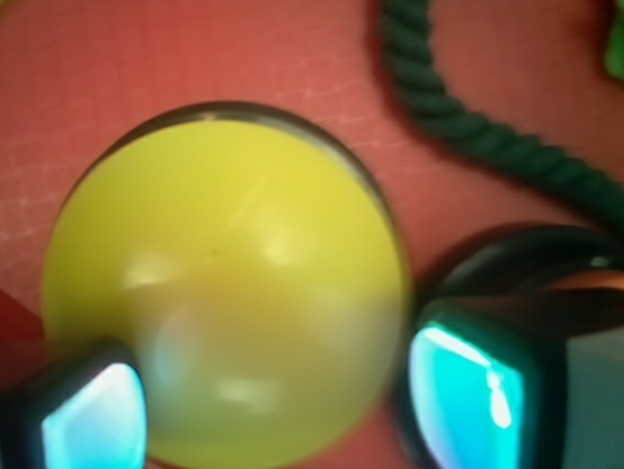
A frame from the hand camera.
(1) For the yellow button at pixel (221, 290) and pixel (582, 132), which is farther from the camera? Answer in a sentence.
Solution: In terms of distance to the camera, between the yellow button at pixel (221, 290) and pixel (582, 132) the larger belongs to pixel (582, 132).
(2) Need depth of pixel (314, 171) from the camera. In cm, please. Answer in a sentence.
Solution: Pixel (314, 171) lies at roughly 6.5 cm from the camera.
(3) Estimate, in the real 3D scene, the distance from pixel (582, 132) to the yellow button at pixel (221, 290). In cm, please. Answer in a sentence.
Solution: The vector from pixel (582, 132) to the yellow button at pixel (221, 290) has a length of 11.5 cm.
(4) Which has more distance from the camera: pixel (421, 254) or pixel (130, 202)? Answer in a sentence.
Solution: Of pixel (130, 202) and pixel (421, 254), the one sitting further away is pixel (421, 254).
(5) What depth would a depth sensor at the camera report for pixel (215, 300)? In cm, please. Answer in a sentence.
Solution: Pixel (215, 300) has a depth from the camera of 6.5 cm.
